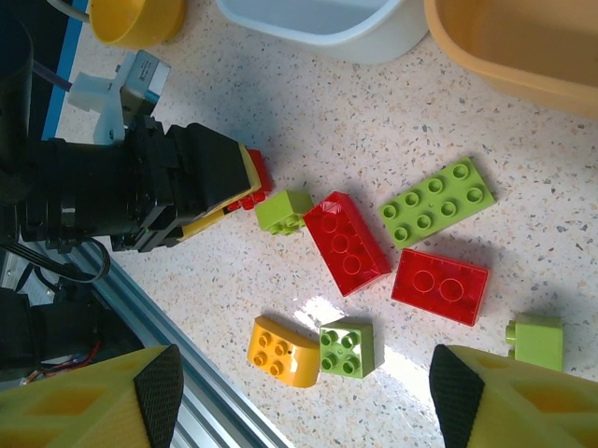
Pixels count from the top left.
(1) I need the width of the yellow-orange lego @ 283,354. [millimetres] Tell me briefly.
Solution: The yellow-orange lego @ 283,354 is roughly 35 millimetres across.
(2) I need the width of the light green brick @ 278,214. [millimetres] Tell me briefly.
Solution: The light green brick @ 278,214 is roughly 44 millimetres across.
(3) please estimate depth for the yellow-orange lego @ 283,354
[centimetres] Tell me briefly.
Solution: The yellow-orange lego @ 283,354 is at a depth of 26.7 centimetres.
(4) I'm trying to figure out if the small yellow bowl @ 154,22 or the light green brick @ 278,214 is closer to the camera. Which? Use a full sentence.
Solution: From the camera's viewpoint, the closer of the small yellow bowl @ 154,22 and the light green brick @ 278,214 is the light green brick.
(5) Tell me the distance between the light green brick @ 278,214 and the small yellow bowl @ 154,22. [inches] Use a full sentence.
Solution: A straight line from the light green brick @ 278,214 to the small yellow bowl @ 154,22 would be 9.3 inches long.
